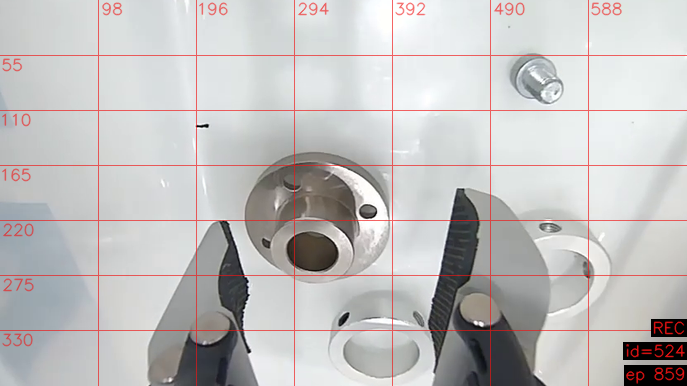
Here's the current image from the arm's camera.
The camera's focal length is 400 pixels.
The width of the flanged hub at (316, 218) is 5.4 cm.
